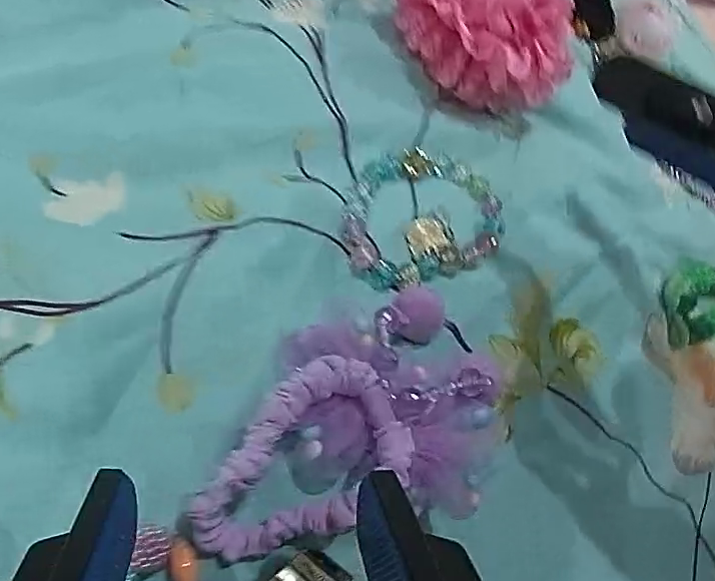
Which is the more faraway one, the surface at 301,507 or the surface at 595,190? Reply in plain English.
In terms of distance to the camera, between the surface at 301,507 and the surface at 595,190 the larger belongs to the surface at 595,190.

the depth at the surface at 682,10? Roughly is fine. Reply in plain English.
In camera coordinates, the surface at 682,10 has a depth of 50cm.

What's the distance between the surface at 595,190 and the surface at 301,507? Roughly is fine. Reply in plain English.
The actual distance between the surface at 595,190 and the surface at 301,507 is close to 20cm.

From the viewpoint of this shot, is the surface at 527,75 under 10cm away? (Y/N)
N.

